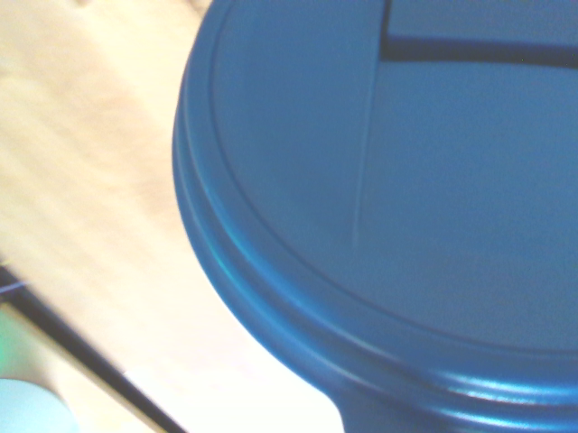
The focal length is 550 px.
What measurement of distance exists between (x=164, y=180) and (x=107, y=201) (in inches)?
1.68

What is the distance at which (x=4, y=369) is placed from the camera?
559 millimetres

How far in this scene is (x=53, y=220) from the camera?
37.5 centimetres

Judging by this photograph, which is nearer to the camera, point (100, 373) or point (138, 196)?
point (138, 196)

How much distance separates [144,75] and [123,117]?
3.1 cm

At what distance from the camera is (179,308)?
405 mm

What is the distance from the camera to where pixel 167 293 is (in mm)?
400

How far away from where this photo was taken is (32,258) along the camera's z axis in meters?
0.389

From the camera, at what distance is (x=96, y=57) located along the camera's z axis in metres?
0.330

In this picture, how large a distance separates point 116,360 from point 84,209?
0.440ft

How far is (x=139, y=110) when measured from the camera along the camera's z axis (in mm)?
345

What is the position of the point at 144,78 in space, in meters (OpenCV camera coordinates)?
(-0.089, -0.081, 0.337)

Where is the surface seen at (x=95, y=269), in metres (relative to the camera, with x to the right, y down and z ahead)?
(-0.138, 0.041, 0.391)

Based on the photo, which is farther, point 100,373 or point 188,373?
point 100,373

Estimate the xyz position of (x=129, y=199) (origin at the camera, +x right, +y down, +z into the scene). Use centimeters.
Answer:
(-10.8, -0.8, 36.9)

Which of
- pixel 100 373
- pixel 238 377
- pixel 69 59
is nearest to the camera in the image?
pixel 69 59

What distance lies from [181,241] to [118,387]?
273mm

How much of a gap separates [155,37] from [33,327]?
355 millimetres

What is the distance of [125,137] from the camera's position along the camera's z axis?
352 millimetres

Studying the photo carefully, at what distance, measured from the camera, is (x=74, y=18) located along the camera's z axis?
0.319 meters

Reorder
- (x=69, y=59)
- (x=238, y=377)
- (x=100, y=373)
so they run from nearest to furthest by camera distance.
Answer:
(x=69, y=59), (x=238, y=377), (x=100, y=373)

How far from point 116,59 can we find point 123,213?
102 millimetres

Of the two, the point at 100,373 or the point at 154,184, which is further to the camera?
the point at 100,373
